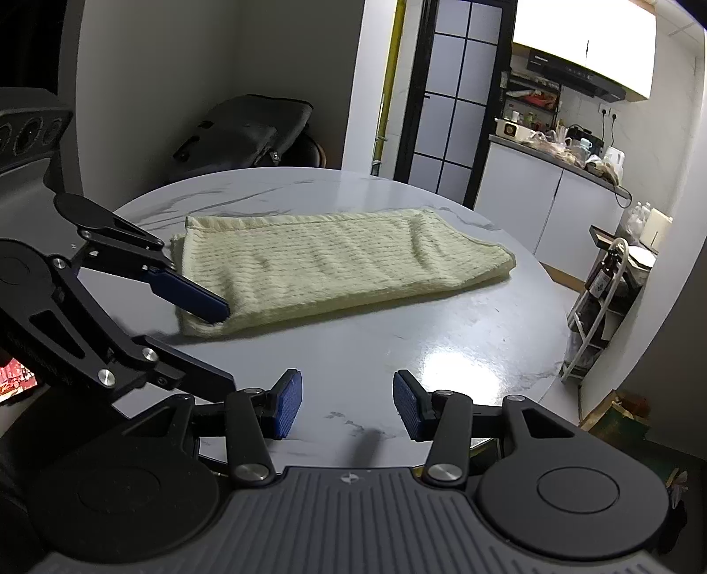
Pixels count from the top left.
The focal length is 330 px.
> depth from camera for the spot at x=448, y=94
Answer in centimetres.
Roughly 209.0 cm from the viewpoint.
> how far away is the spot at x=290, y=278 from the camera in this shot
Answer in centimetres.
It's about 25.8 cm away.
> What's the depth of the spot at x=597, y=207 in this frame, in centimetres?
It's 153.2 cm away.
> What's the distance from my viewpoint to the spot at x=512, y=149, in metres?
It's about 1.658 m away.
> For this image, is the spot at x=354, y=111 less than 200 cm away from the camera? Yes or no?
yes
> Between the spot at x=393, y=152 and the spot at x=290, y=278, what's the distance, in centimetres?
255.0 cm or so.
